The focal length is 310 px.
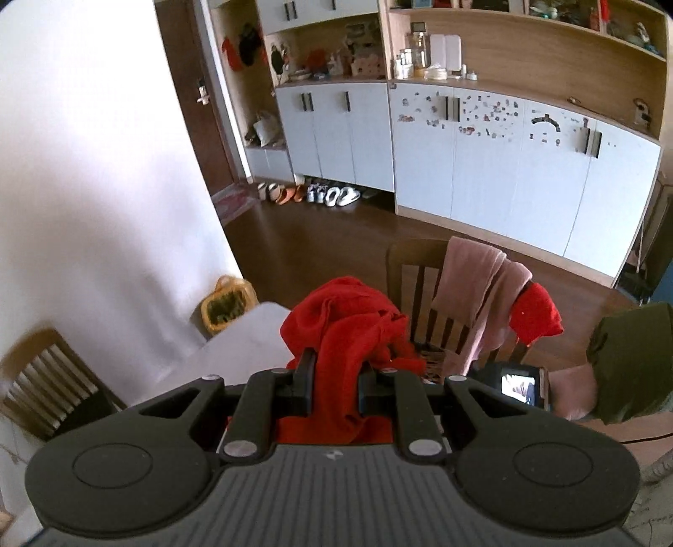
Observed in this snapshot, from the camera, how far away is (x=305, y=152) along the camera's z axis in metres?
2.455

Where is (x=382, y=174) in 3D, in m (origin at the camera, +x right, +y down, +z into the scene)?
(0.341, -0.754, 2.146)

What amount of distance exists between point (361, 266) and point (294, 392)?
1.877 meters

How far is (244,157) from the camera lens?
9.694ft

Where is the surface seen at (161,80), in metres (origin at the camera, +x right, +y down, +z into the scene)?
(-0.657, -0.759, 0.883)

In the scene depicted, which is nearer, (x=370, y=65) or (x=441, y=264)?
(x=441, y=264)

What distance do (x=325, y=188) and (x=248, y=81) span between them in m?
1.355

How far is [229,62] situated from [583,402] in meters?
3.180

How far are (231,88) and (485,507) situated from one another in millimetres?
3176

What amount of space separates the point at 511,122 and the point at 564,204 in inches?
21.82

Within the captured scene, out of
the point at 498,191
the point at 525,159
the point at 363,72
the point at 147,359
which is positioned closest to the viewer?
the point at 147,359

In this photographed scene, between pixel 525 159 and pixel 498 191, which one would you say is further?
pixel 498 191

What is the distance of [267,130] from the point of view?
2691 millimetres

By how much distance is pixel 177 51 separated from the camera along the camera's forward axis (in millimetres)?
1984

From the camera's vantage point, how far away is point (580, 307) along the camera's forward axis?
1.432 meters

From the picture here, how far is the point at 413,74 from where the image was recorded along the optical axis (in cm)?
164.0

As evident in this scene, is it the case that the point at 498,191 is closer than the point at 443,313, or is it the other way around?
the point at 443,313

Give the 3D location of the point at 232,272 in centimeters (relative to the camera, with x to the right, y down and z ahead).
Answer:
(-51.2, -4.3, 153.6)

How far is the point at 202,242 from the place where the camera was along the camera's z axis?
1.330 m

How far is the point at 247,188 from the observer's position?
3.039 metres

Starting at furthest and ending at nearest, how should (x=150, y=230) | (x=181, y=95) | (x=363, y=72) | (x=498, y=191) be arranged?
1. (x=181, y=95)
2. (x=363, y=72)
3. (x=498, y=191)
4. (x=150, y=230)

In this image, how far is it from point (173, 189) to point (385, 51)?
4.718 feet

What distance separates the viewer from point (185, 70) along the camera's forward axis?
7.051 ft
